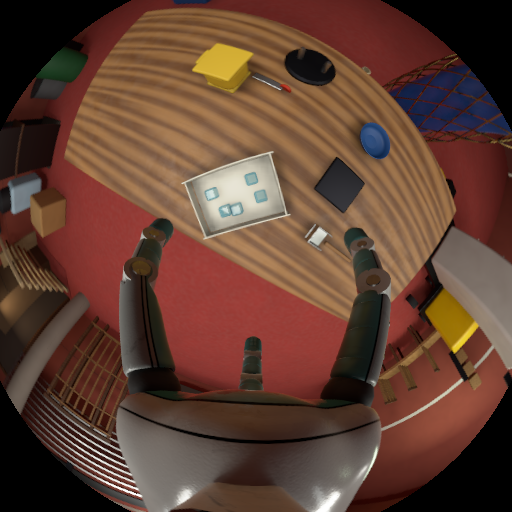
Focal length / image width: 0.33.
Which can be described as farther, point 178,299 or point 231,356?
point 231,356

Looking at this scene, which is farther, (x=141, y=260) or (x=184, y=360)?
(x=184, y=360)

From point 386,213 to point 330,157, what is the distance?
0.878 ft

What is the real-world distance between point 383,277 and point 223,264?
1424mm

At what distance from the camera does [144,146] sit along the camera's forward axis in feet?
1.20

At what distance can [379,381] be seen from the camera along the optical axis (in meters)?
1.82

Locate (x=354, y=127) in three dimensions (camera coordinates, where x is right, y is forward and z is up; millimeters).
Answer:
(278, 331, 363)

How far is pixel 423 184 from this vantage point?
1.221ft

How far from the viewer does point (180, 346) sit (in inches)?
82.99

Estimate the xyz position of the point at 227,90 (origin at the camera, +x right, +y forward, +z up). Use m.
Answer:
(-0.075, 0.296, 0.434)

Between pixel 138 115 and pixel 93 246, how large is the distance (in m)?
1.95

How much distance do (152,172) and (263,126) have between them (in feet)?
1.13

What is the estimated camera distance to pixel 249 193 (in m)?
0.43

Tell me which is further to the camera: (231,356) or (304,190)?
(231,356)

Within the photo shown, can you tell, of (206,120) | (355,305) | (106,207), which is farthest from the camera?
(106,207)

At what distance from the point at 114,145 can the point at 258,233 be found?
59.2 cm

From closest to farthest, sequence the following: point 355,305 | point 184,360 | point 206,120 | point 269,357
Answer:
1. point 355,305
2. point 206,120
3. point 269,357
4. point 184,360

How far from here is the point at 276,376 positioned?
8.024 ft

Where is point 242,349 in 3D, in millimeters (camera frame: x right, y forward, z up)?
(-178, 2032, -1235)

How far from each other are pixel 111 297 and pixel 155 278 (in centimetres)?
267.0

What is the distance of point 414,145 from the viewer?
12.41 inches

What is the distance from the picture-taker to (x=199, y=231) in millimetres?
492

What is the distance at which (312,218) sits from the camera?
465 mm
